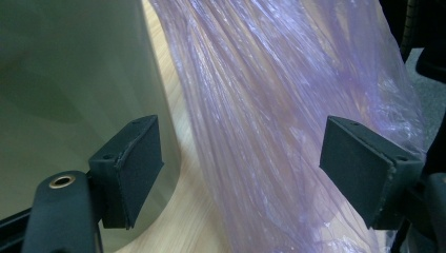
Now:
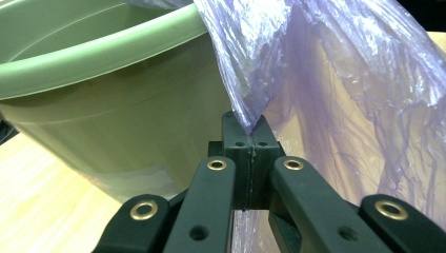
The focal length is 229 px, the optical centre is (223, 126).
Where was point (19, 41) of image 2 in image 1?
out of view
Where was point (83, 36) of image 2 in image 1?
out of view
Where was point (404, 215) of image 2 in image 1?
on the gripper
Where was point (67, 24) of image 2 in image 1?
out of view
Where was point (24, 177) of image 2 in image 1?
out of view
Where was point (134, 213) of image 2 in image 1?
on the gripper
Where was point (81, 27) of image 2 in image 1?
out of view
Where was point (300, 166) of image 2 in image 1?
on the gripper
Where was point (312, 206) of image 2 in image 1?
on the gripper
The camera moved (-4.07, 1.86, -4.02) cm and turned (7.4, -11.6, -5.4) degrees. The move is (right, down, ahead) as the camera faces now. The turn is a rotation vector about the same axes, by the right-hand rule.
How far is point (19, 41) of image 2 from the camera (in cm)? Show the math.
Same point in image 1: out of view, so can't triangulate
Depth by eye ≈ 18.5 cm
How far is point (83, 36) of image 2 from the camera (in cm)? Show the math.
Same point in image 1: out of view, so can't triangulate
Depth by eye ≈ 23.2 cm
